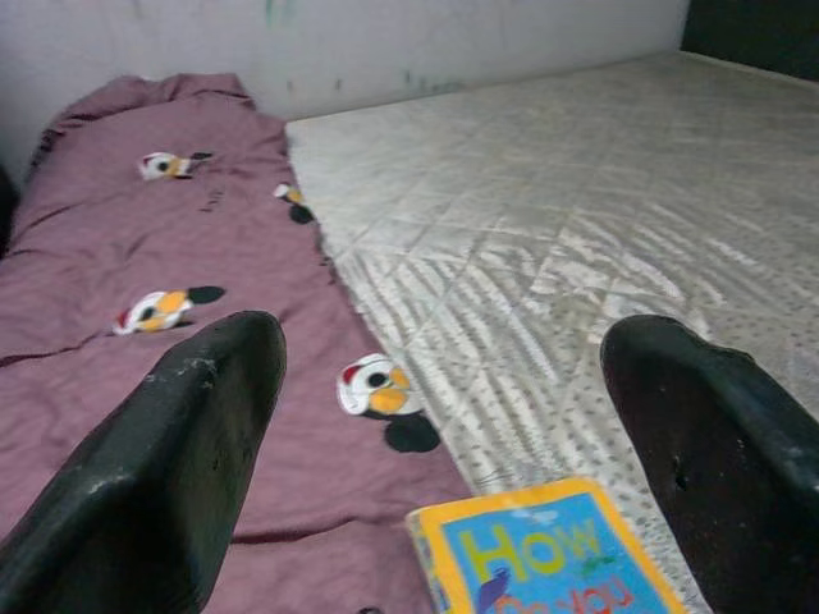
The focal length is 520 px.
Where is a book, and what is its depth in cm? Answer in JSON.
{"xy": [550, 549], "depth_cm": 38.1}
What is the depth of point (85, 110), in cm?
107.3
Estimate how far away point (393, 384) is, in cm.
52.6
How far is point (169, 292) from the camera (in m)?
0.68
